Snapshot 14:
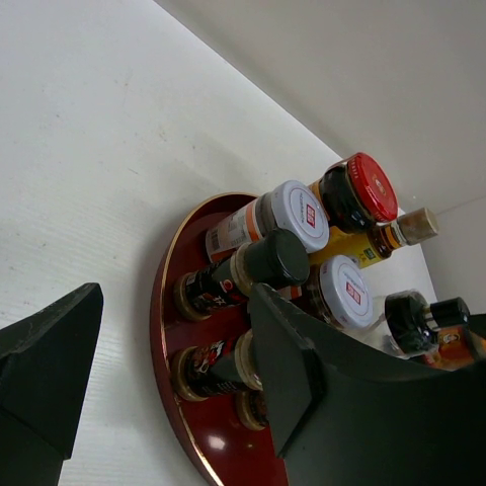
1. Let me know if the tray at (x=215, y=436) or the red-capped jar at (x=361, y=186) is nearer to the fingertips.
The tray
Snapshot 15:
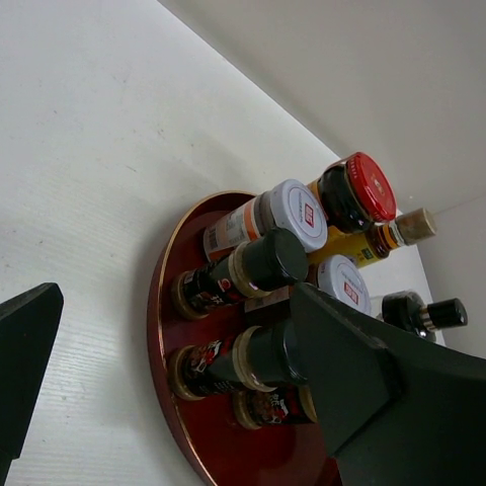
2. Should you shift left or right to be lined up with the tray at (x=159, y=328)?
Left
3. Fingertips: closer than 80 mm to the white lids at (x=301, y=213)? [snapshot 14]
No
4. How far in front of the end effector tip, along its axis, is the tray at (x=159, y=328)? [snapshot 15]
49 mm
